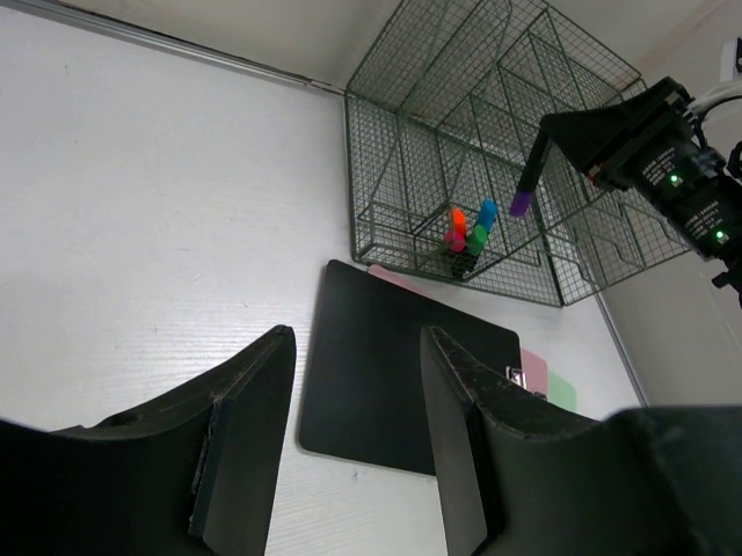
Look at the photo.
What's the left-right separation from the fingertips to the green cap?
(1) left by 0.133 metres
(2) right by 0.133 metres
2
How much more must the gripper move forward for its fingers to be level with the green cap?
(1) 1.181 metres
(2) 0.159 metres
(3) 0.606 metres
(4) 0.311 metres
4
